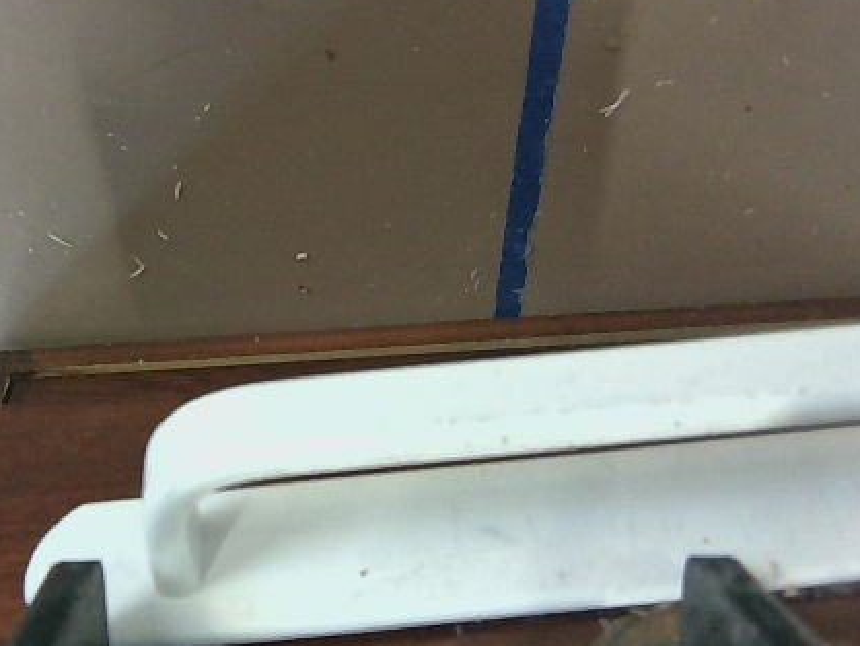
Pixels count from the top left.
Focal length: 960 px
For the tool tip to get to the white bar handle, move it 0.060 meters right, 0.029 meters up and 0.007 meters forward.
